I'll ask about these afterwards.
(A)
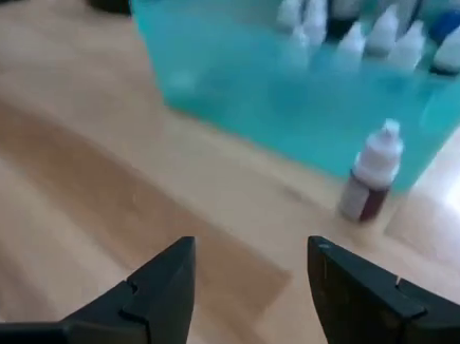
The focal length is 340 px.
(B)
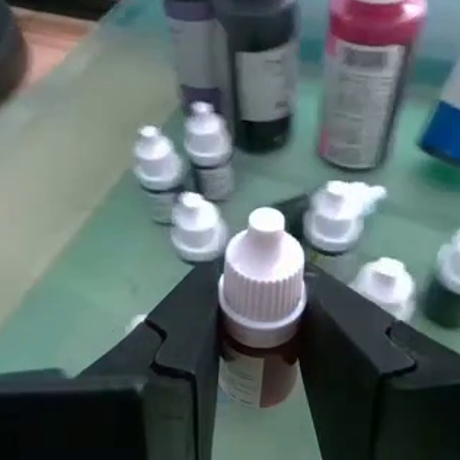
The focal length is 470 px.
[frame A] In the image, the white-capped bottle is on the right.
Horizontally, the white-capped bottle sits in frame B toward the left.
